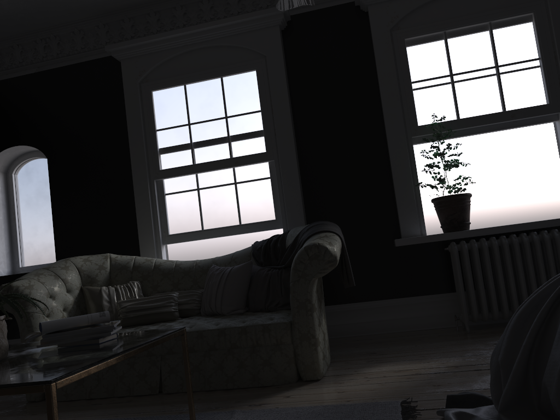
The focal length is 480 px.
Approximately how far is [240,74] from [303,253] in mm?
2655

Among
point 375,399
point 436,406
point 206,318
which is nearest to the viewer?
point 436,406

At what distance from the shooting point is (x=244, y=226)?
5.16 meters

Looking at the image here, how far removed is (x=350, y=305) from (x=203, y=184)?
6.68 ft

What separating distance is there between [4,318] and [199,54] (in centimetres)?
393

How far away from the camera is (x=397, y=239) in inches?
181

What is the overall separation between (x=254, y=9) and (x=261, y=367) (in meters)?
3.84

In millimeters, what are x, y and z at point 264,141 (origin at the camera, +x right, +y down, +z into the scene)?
(-165, -831, 5146)

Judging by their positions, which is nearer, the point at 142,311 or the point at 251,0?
the point at 142,311

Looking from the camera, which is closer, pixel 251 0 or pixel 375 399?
pixel 375 399

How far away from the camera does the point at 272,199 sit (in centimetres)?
515

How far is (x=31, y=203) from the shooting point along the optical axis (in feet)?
20.2

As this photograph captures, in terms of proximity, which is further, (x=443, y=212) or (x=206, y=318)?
(x=443, y=212)

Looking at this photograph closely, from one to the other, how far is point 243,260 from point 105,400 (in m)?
1.64

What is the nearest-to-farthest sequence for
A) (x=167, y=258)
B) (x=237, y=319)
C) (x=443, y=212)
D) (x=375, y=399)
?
(x=375, y=399) → (x=237, y=319) → (x=443, y=212) → (x=167, y=258)

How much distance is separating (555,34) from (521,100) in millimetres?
668

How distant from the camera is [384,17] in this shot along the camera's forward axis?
4.92 m

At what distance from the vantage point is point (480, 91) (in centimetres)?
474

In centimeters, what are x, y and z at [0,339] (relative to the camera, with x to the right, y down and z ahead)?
(-122, 52, 211)

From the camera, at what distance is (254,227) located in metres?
5.14

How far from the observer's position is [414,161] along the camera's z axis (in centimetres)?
480

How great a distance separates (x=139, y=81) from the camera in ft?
17.8

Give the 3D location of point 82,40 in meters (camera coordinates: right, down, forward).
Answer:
(-2.32, -2.11, 5.70)
